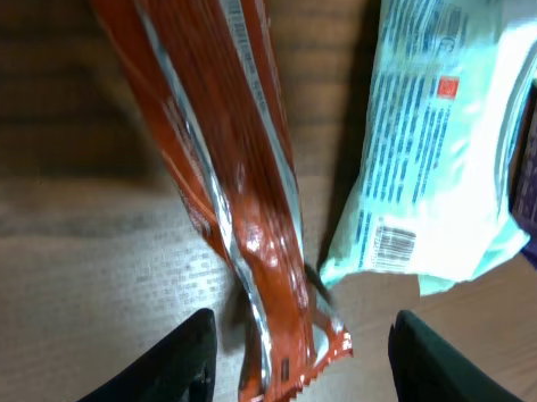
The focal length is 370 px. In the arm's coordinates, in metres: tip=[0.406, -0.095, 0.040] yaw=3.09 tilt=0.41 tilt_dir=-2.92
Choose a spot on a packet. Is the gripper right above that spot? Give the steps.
Packet: pixel (190, 40)
Going straight down, the gripper lands at: (278, 299)
Offset right in the picture ≈ -0.018 m
Offset up in the picture ≈ 0.069 m
Picture right, in the arm's axes = (cos(yaw), sin(yaw)) = (cos(3.09), sin(3.09)) = (-0.999, 0.052)
Picture up, in the arm's axes = (-sin(yaw), cos(yaw)) = (-0.052, -0.999)
Move = offset right × picture right + offset up × picture up = -0.018 × (-0.999, 0.052) + 0.069 × (-0.052, -0.999) = (0.014, -0.070) m
Goal = tip + move = (0.406, -0.095) + (0.014, -0.070) = (0.420, -0.165) m
Length of the move = √(0.014² + (-0.070)²) = 0.071 m
Lined up (within 0.02 m)? 0.071 ≥ 0.02, so no
